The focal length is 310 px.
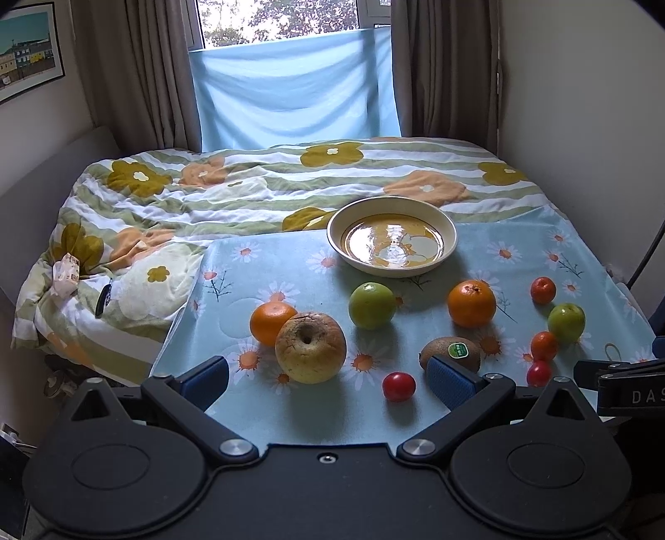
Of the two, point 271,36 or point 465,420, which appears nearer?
point 465,420

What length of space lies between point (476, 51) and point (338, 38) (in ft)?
2.343

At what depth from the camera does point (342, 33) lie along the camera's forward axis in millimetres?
1199

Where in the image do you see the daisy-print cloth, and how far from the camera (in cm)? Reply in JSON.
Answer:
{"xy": [540, 232], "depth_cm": 47.2}

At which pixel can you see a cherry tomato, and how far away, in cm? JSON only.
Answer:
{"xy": [398, 386], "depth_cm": 28.5}

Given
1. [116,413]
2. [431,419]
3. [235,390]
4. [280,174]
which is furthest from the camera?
[280,174]

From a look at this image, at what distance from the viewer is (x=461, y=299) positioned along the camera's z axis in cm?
33.1

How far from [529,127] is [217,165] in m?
1.435

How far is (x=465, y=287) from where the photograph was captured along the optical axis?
337 millimetres

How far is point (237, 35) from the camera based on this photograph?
3.913ft

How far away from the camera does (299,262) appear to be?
47.0cm

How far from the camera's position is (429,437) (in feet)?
0.214

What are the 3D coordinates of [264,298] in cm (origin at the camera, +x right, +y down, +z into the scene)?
(-8.6, 1.4, 42.2)

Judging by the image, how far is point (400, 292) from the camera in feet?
1.323

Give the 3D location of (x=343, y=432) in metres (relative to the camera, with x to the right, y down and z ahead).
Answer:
(0.015, 0.140, 0.278)

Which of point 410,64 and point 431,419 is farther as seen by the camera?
point 410,64

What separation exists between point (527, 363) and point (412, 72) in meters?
1.530

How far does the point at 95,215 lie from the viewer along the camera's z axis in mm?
920

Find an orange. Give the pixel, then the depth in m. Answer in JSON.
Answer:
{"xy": [272, 323], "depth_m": 0.333}

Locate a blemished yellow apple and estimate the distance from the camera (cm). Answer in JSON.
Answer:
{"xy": [311, 348], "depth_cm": 28.5}

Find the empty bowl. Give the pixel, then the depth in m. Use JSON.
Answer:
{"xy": [447, 226], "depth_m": 0.457}

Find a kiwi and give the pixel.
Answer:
(450, 353)

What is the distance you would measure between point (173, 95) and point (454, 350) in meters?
1.727
